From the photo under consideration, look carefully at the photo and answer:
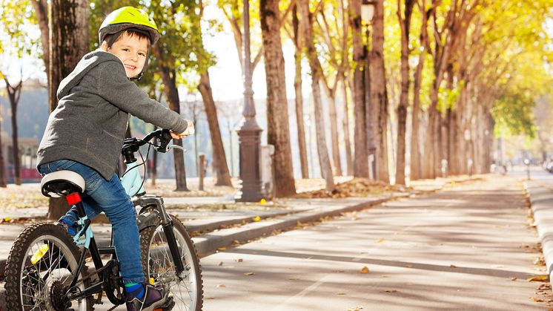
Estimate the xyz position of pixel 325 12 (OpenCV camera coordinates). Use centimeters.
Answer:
(237, -684, 4316)

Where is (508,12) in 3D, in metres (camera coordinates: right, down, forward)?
(10.58, -6.52, 40.91)

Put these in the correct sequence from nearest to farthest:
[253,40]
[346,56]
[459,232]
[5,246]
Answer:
[5,246] < [459,232] < [346,56] < [253,40]

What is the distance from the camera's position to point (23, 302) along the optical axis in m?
4.39

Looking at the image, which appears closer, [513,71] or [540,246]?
[540,246]

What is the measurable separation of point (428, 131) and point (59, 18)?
34.8m

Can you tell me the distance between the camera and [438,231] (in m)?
13.6

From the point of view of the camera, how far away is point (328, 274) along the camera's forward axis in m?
8.67

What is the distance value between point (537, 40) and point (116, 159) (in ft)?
135

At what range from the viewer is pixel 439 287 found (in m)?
7.76

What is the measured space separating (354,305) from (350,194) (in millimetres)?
17615

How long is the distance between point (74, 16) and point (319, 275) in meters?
5.53

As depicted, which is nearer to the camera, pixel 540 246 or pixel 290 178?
pixel 540 246

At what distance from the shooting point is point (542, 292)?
24.6 ft

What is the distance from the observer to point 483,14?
42.9 metres

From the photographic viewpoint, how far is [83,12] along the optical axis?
12133 millimetres

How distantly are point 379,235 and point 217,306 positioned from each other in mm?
6447

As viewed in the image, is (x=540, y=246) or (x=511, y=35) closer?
(x=540, y=246)

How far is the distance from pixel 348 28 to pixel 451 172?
23.4m

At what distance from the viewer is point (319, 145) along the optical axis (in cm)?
2623

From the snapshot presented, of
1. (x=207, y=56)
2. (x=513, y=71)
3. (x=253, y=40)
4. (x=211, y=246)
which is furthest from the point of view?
(x=513, y=71)

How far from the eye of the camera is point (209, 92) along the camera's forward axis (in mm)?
31984

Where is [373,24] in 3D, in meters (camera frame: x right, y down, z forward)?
(3.24, -4.40, 30.11)
